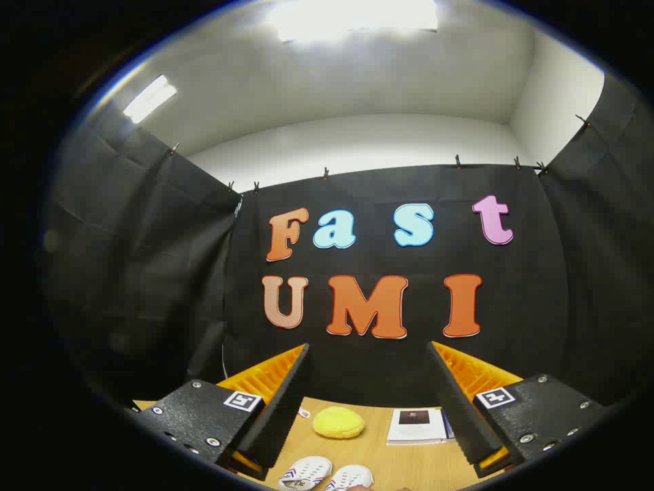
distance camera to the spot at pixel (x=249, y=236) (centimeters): 150
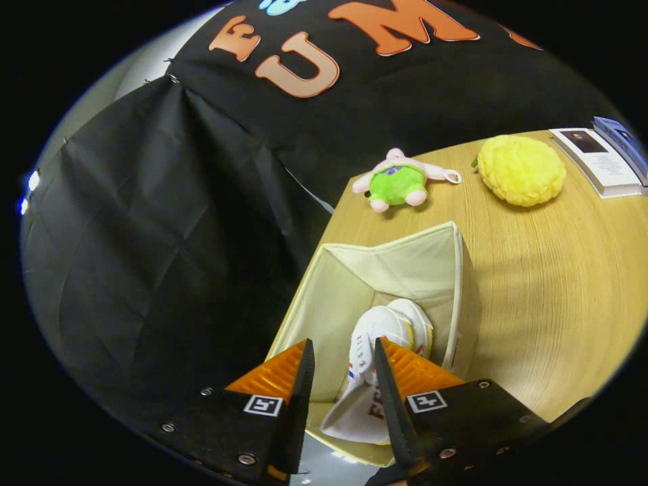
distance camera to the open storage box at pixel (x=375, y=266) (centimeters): 28
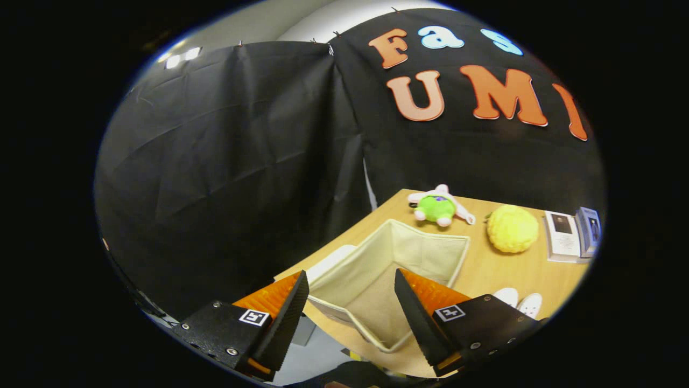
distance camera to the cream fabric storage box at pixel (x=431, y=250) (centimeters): 31
